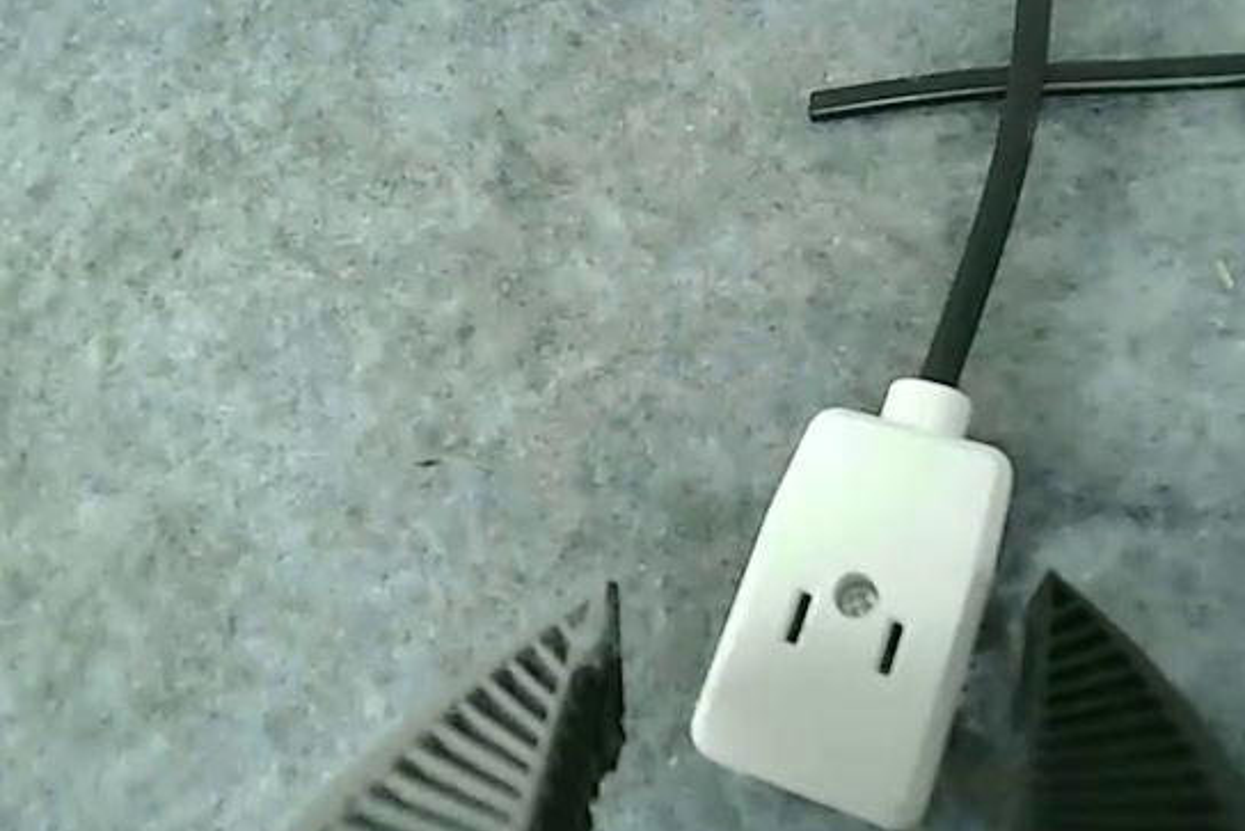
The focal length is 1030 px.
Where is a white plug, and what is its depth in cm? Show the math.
Position in the image: (831, 692)
Endpoints: (799, 793), (935, 385)
Span in the image = sqrt((935 - 799)^2 + (793 - 385)^2) = 430 px
Actual span ≈ 5.4 cm
Distance from the camera = focal length * actual span / span in the image = 1030 * 5.4 / 430 = 12.9 cm
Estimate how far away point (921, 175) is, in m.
0.162
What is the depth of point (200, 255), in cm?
18.4
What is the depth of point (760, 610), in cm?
12.8
